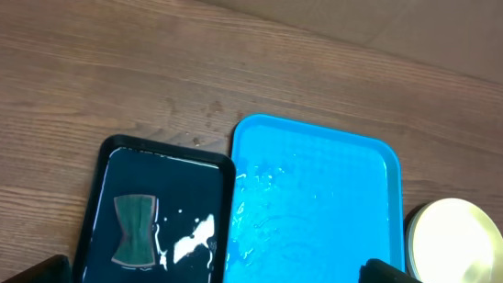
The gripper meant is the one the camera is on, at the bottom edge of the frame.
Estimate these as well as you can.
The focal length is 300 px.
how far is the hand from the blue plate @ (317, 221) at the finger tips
approximately 411 mm

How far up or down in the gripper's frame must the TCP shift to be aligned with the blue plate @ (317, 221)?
214 mm down

